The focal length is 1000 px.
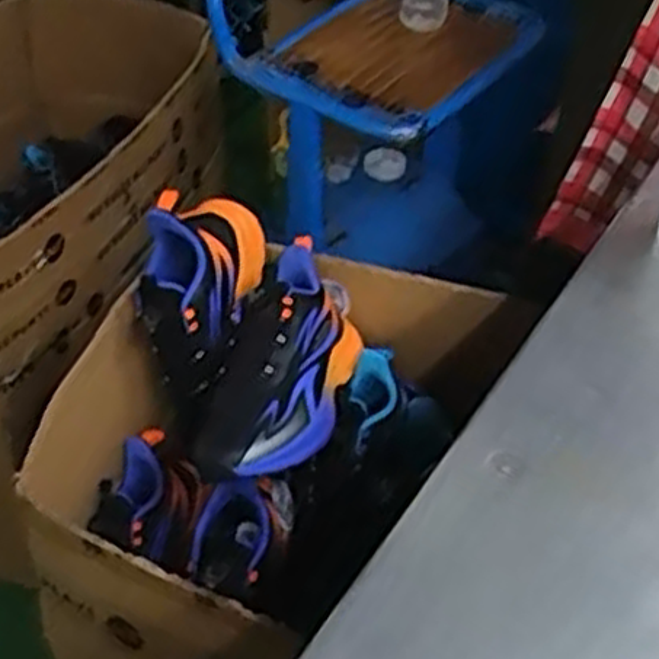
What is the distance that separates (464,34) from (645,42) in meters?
0.389

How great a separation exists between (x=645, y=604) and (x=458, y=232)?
116.4cm

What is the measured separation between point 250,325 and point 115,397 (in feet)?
0.533

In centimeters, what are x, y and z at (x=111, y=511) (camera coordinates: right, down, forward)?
(-20.6, 17.1, 94.1)

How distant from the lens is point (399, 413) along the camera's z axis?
3.093 ft

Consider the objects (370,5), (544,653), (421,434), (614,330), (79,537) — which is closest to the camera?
(544,653)

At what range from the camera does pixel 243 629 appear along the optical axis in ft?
2.306

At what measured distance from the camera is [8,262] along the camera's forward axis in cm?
102.8

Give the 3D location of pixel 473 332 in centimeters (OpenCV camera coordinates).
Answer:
(13.7, 0.2, 96.6)

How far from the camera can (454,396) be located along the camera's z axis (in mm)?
983

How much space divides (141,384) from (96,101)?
73.8 cm

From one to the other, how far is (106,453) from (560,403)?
1.654 ft

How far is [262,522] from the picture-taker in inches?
35.64

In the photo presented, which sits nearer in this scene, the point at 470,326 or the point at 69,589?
the point at 69,589

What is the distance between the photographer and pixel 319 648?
1.591 ft

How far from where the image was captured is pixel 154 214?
921 mm

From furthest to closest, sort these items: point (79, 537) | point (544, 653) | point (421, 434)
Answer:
point (421, 434), point (79, 537), point (544, 653)

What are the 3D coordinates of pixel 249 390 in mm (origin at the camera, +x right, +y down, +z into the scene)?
(-69, 52, 856)

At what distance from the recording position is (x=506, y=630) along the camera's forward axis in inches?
19.77

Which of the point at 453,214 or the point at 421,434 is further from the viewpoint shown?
the point at 453,214

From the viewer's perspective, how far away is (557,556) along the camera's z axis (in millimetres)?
534

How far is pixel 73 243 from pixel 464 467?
2.219 ft

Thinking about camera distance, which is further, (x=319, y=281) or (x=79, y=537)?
(x=319, y=281)
